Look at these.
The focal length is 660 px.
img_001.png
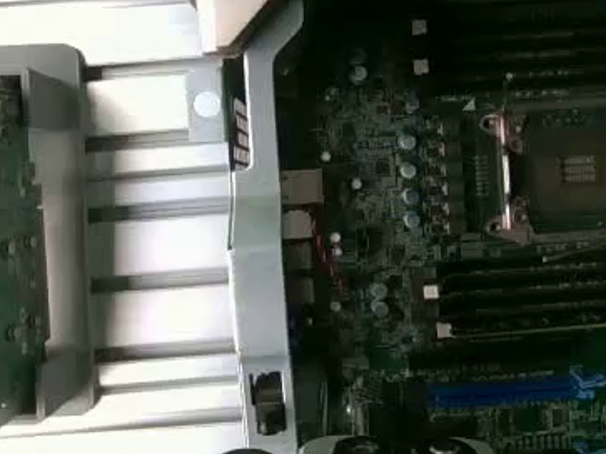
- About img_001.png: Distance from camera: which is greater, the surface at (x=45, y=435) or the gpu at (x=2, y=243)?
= surface at (x=45, y=435)
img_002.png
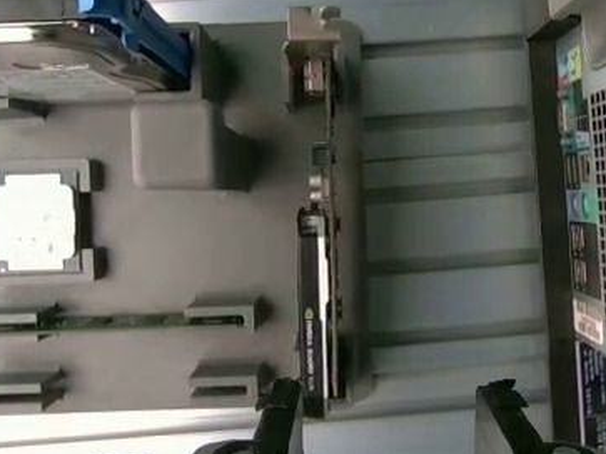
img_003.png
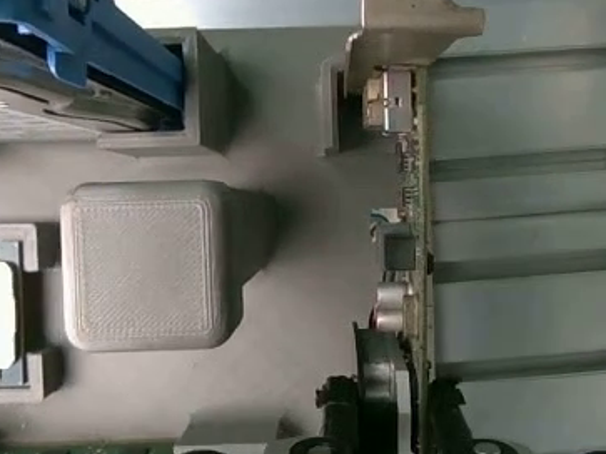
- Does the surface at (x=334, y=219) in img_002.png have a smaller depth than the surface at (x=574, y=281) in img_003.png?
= Nope.
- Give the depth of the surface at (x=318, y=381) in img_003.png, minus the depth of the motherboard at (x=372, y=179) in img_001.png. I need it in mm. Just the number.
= -95
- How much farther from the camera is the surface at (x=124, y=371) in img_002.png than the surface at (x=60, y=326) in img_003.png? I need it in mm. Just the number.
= 109
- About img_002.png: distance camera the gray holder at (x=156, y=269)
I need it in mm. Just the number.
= 365
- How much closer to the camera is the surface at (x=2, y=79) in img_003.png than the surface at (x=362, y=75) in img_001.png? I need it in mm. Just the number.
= 216
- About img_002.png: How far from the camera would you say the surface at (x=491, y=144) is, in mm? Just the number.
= 355
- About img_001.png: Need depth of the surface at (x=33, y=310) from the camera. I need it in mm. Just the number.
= 348
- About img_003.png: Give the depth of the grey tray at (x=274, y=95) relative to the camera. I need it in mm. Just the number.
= 250
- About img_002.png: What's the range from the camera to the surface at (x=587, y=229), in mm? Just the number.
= 314
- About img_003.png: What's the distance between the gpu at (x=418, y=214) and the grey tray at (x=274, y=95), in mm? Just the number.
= 120
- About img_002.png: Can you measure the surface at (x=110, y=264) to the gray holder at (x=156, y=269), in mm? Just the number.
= 25
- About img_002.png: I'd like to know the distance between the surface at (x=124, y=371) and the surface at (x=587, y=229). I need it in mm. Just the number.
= 255
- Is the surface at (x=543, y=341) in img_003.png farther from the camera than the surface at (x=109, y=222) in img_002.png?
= Nope.
